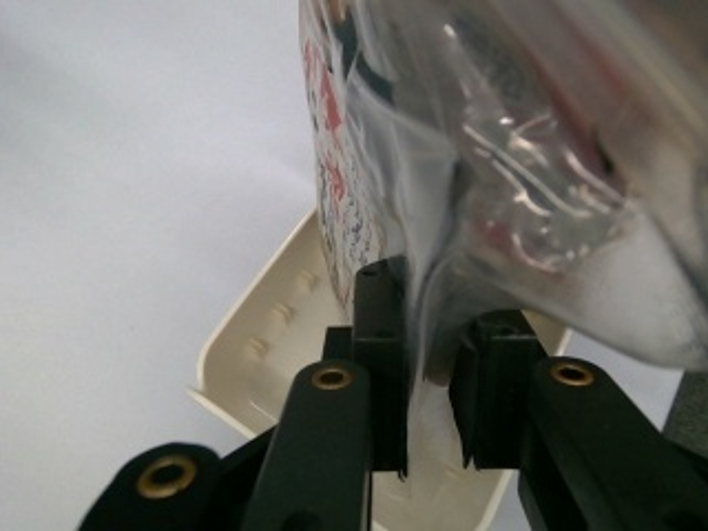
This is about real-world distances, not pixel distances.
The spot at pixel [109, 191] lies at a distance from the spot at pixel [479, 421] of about 32.8 centimetres.
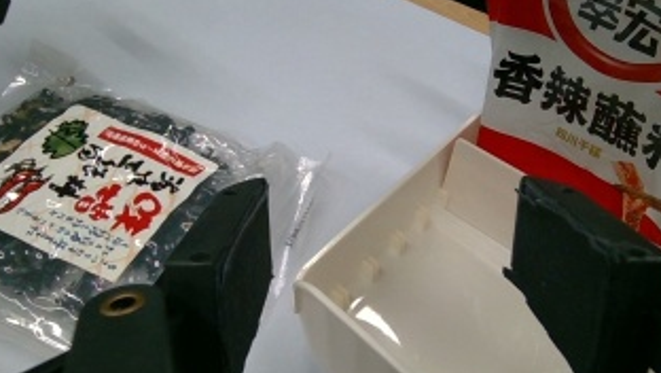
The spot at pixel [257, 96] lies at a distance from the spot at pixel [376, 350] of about 28.5 centimetres.
